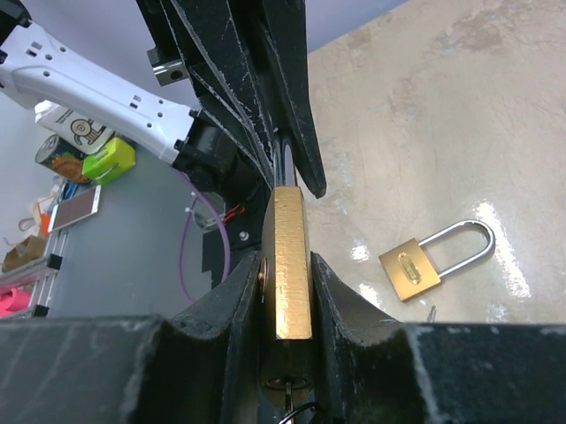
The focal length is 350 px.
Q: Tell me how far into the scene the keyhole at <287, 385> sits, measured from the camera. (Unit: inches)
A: I'd say 3.8 inches.
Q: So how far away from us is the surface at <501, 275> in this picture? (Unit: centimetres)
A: Estimated at 33.5 centimetres.
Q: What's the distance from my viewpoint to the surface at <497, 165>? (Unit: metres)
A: Looks like 0.383 metres.
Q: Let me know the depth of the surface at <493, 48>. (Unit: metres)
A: The surface at <493, 48> sits about 0.452 metres away.
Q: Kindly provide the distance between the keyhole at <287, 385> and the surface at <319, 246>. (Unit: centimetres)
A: About 35.4 centimetres apart.
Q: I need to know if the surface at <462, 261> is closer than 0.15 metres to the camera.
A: no
